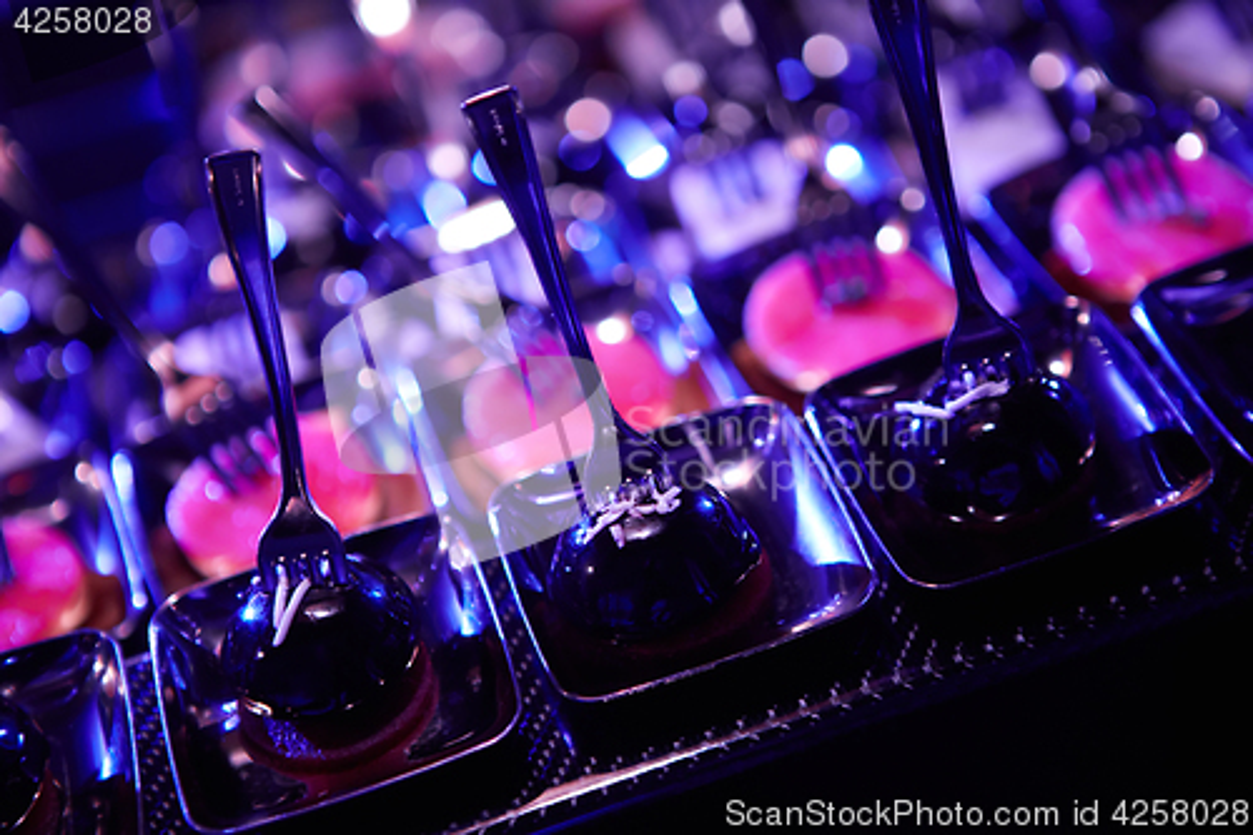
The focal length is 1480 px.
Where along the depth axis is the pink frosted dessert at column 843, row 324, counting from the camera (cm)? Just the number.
34.5
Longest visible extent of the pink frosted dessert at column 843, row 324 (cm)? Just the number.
4.9
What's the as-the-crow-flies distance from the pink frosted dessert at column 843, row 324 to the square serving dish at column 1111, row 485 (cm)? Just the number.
9.9
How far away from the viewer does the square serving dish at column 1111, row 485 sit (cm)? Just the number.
25.9
